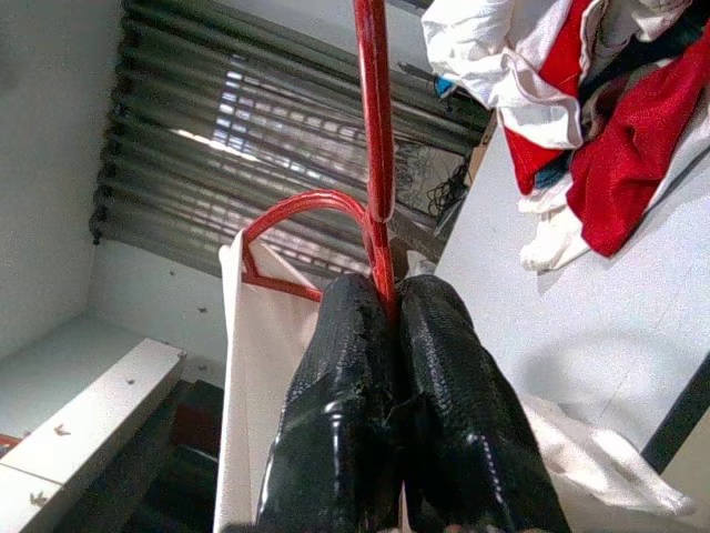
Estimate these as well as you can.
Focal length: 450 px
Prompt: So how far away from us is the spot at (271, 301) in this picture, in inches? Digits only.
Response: 7.0

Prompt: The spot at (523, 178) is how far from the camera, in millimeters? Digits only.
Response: 482

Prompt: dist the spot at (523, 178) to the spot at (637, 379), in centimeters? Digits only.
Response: 27.5

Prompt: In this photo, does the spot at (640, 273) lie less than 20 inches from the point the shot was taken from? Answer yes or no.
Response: yes

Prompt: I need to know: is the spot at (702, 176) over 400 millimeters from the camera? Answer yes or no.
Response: no

